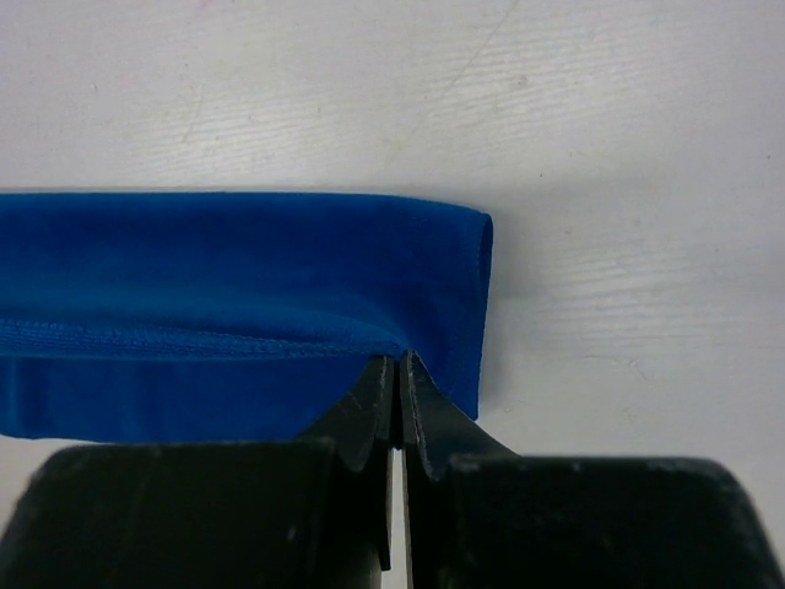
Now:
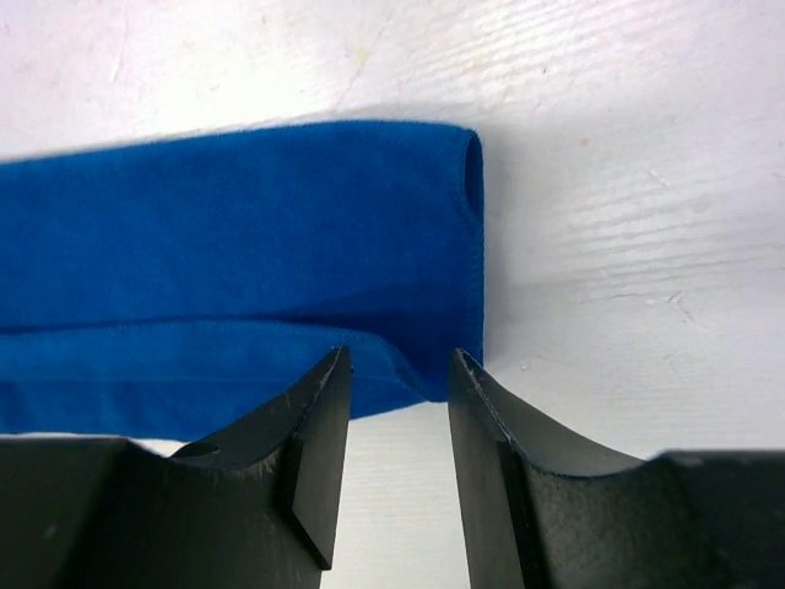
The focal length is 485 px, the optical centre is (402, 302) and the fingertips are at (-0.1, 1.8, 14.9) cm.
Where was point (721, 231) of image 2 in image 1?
[671, 311]
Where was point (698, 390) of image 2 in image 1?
[648, 439]
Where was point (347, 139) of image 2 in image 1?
[387, 210]
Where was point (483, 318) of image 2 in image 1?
[479, 366]
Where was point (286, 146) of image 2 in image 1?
[333, 209]
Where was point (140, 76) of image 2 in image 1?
[206, 140]
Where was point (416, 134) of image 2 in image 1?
[442, 212]
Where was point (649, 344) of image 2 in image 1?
[611, 398]
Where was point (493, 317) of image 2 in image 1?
[488, 365]
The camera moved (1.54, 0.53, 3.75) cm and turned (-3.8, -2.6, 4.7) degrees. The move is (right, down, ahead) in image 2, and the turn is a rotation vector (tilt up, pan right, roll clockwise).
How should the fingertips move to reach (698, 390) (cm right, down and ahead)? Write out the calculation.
Match in image 1: (648, 439)
Lens distortion: small
With the camera's turn undone = (648, 439) rotated by (3.8, 2.6, -4.7) degrees = (682, 386)
Parallax in x = 682 - 698 = -16 px
Pixels from centre = 682 - 402 = 280 px
Depth = (focal length * move right - pixels from centre * move ahead) / parallax = (485 * 1.54 - 280 * 3.75) / (-16) = (746.9 - 1050) / (-16) = -303.1 / (-16) = 18.9 cm
Right of the camera ~ 11.7 cm
Down from the camera ~ 3.5 cm
From the fingertips = (right, down, depth) - fingertips = (11.7, 3.5, 18.9) - (-0.1, 1.8, 14.9) = (11.8, 1.7, 4.0) cm
Would closing now pinch that exact spot? no
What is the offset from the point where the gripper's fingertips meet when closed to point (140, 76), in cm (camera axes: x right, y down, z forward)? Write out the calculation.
Match in image 1: (206, 140)
Lens distortion: small
With the camera's turn undone = (206, 140) rotated by (3.8, 2.6, -4.7) degrees = (213, 123)
Parallax in x = 213 - 140 = 73 px
Pixels from centre = 213 - 402 = -189 px
Depth = (focal length * move right - pixels from centre * move ahead) / parallax = (485 * 1.54 - (-189) * 3.75) / 73 = (746.9 - (-708.75)) / 73 = 1455.65 / 73 = 19.9 cm
Right of the camera ~ -10.9 cm
Down from the camera ~ -9.5 cm
From the fingertips = (right, down, depth) - fingertips = (-10.9, -9.5, 19.9) - (-0.1, 1.8, 14.9) = (-10.8, -11.3, 5.0) cm
Would closing now pinch that exact spot? no
